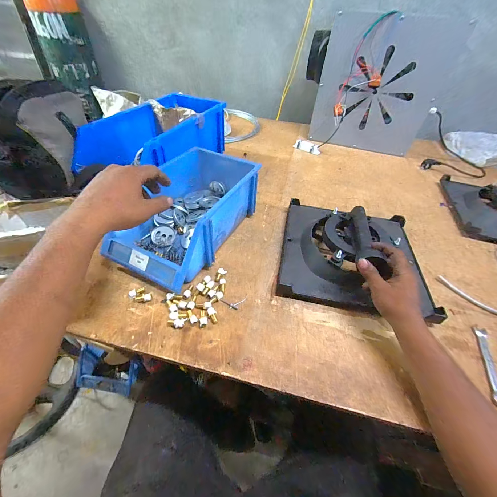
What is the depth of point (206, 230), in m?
0.463
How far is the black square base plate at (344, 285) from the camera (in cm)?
50.2
